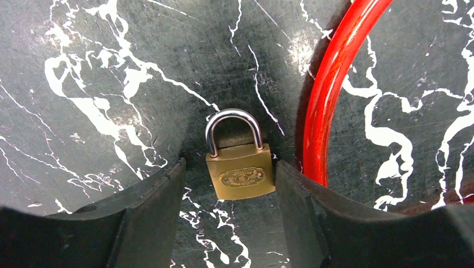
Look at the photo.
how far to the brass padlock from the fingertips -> 0.012 m
